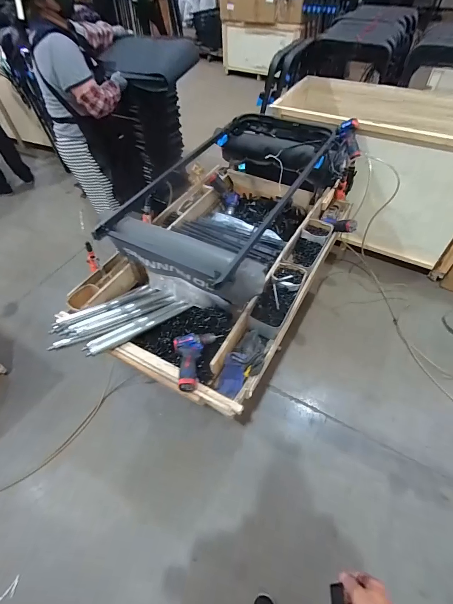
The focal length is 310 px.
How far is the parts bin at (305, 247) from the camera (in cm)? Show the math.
Edge pixels: (321, 228), (300, 265)
Real size ≈ 18.2 cm
Size in the image = √((321 - 300)² + (265 - 228)²) = 43 px
Distance from the camera = focal length × real size / size in the image = 310 × 18.2 / 43 = 131.2 cm
